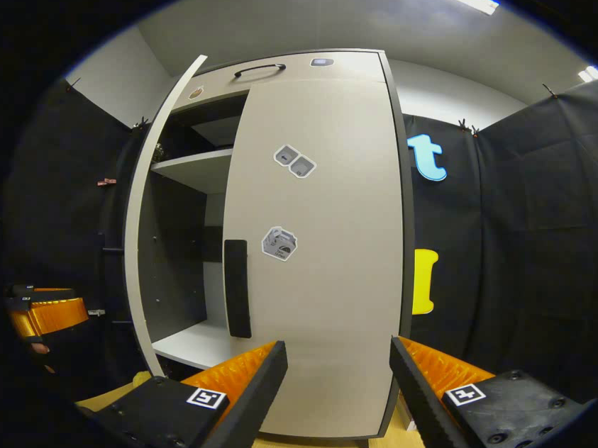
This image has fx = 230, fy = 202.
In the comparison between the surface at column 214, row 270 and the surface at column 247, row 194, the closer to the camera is the surface at column 247, row 194.
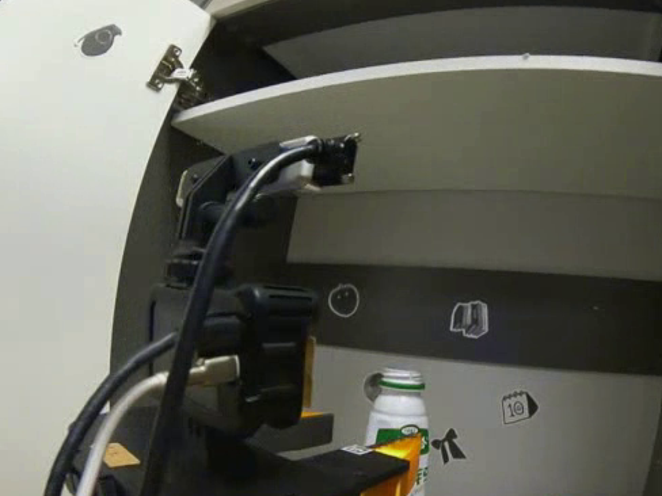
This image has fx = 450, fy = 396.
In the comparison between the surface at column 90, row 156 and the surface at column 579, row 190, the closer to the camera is the surface at column 90, row 156.
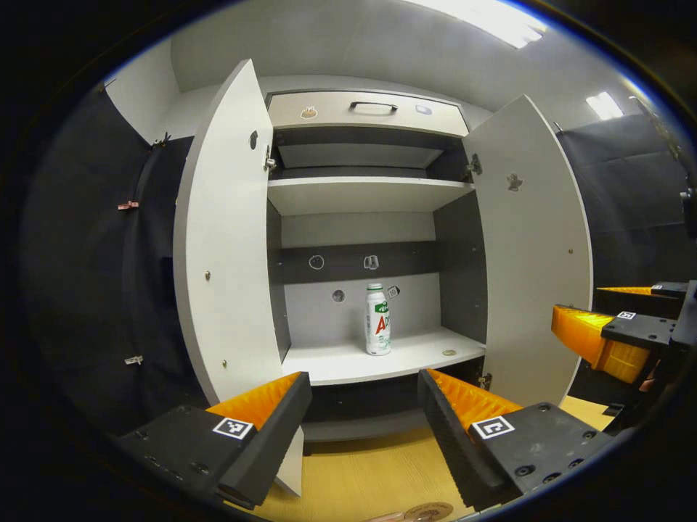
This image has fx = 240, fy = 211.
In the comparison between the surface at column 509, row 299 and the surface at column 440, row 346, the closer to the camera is the surface at column 509, row 299.
